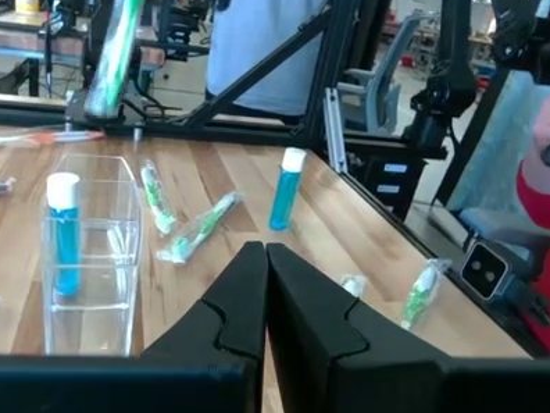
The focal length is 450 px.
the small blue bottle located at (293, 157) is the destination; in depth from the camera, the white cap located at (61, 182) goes farther
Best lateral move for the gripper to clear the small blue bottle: left.
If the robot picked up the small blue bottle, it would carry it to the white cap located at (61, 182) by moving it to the left in the frame.
